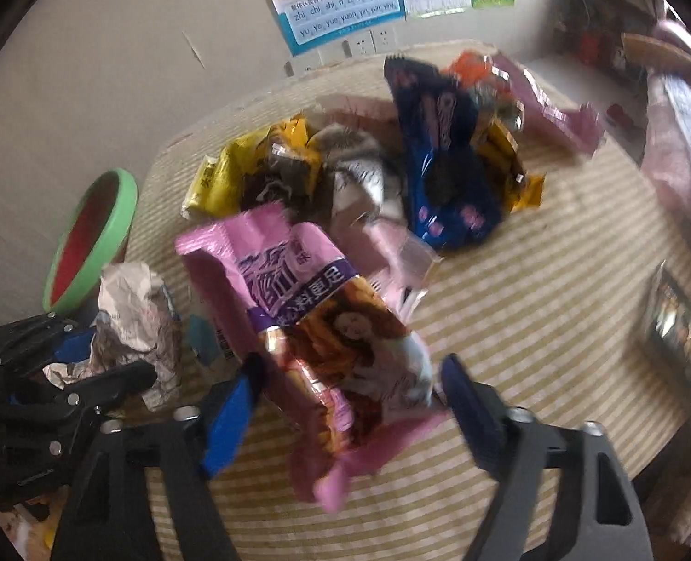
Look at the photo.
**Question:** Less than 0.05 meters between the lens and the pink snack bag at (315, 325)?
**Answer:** no

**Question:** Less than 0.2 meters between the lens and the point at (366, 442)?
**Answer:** yes

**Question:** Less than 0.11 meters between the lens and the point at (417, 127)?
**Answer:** no

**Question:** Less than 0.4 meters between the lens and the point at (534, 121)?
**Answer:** yes

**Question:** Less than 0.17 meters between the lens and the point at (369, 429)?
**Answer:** yes

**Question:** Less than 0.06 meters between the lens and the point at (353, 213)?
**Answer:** no

